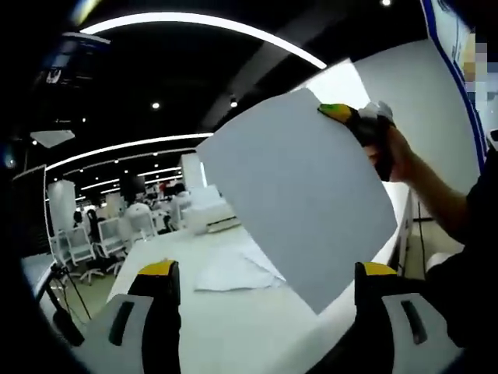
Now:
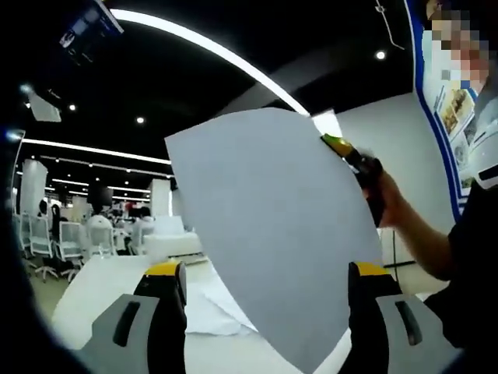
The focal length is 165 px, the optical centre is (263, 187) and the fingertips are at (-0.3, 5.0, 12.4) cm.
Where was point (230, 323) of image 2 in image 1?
[264, 277]
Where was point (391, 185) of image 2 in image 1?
[399, 139]
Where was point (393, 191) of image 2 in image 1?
[401, 145]
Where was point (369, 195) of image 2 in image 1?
[376, 151]
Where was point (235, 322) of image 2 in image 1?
[269, 275]
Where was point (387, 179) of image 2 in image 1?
[394, 133]
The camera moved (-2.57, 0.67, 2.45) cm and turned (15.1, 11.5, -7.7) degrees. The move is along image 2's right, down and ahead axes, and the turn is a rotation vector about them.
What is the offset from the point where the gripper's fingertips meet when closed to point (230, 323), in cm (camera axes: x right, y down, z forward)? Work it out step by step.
Match in image 1: (264, 277)
Lens distortion: too large to triangulate
Estimated depth ≈ 24.2 cm
Right of the camera ≈ -6.7 cm
Down from the camera ≈ 27.6 cm
From the fingertips = (right, down, depth) - fingertips = (-6.7, 27.6, 24.2) - (-0.3, 5.0, 12.4) = (-6.4, 22.6, 11.8) cm
Is that point where the fingertips would close? no
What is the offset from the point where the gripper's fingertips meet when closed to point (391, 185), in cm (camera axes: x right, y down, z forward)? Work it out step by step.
Match in image 1: (399, 139)
Lens distortion: too large to triangulate
Estimated depth ≈ 21.0 cm
Right of the camera ≈ 21.1 cm
Down from the camera ≈ -0.2 cm
From the fingertips = (right, down, depth) - fingertips = (21.1, -0.2, 21.0) - (-0.3, 5.0, 12.4) = (21.4, -5.2, 8.6) cm
Is that point where the fingertips would close? no
